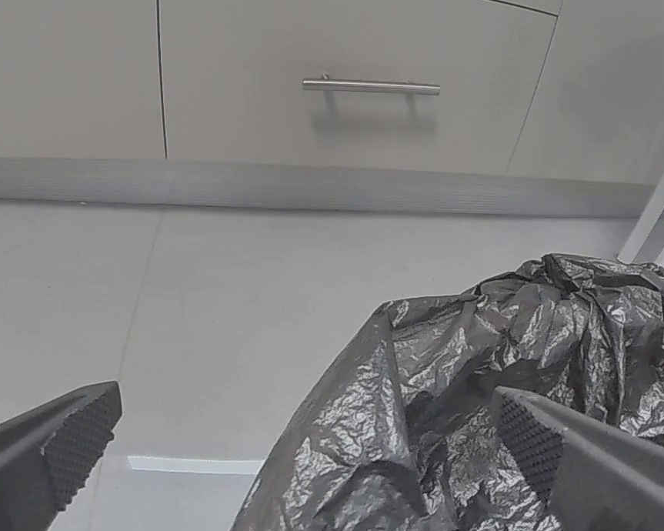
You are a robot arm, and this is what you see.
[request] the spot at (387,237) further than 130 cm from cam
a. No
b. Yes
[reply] a
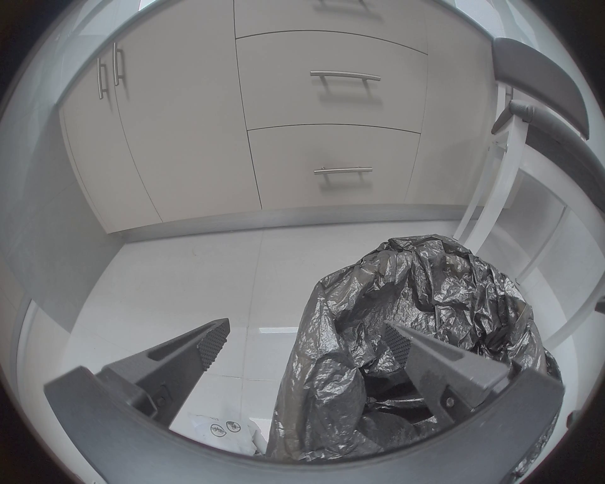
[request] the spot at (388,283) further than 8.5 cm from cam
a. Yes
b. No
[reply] a
